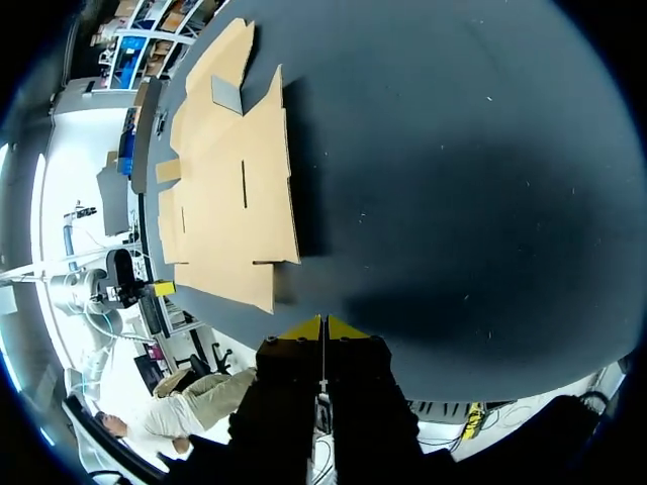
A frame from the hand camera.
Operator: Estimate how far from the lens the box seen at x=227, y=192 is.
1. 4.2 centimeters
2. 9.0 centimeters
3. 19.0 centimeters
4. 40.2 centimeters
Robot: 3.
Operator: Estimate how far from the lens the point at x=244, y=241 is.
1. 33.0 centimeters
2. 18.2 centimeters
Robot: 2.
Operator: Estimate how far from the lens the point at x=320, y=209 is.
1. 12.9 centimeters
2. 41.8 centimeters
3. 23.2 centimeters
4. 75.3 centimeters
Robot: 1.
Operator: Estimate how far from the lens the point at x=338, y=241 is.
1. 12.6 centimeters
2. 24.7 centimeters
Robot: 1.
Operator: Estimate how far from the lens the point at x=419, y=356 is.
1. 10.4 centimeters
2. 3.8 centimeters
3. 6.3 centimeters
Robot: 1.
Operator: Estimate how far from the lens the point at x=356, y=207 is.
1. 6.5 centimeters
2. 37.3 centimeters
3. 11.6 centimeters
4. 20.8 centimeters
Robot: 3.
